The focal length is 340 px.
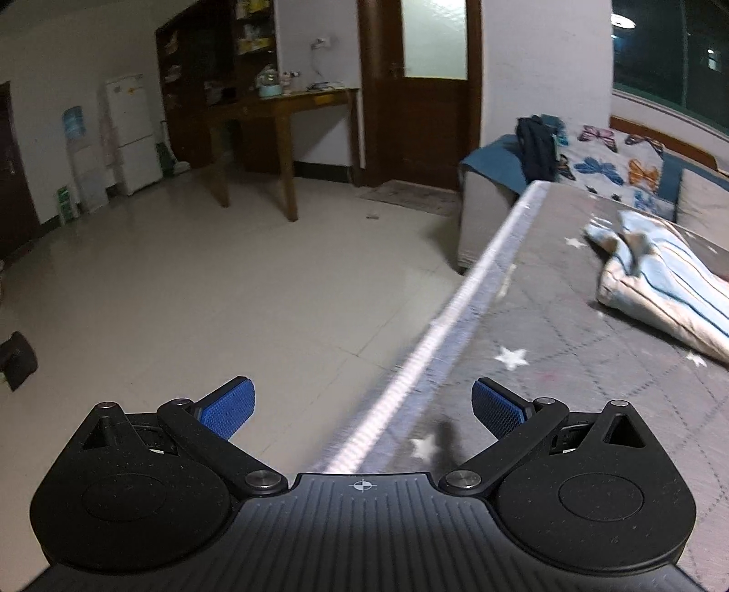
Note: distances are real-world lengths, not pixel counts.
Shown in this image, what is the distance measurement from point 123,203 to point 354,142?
104.47 inches

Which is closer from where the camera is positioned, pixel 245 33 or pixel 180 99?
pixel 245 33

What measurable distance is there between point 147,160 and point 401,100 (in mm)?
2939

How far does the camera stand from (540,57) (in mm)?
1325

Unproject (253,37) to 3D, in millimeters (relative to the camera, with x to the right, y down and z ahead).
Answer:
(-1037, -2483, 2350)

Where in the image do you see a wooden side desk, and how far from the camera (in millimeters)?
(283,114), 1649 millimeters

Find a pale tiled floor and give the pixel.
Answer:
(191, 291)

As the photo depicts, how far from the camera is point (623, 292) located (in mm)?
222

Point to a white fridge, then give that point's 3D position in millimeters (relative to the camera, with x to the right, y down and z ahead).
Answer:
[130, 132], at (-2570, -1864, 2743)

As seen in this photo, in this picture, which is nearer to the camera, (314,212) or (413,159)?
(314,212)

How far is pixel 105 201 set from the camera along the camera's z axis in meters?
3.01

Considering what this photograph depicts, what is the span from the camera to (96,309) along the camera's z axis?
138.7cm

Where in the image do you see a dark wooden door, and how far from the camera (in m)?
(433,91), 2.002 m

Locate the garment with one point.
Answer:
(670, 283)

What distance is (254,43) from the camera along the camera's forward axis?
234.5 cm

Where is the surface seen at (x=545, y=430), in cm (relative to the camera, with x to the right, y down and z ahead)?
(4.8, 3.4, 7.6)

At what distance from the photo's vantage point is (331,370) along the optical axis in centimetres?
106.9

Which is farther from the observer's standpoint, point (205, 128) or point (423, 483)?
point (205, 128)

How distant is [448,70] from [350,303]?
70.80 inches

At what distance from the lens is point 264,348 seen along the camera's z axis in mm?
1159

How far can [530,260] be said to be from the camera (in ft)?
1.01

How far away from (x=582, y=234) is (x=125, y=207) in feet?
12.46
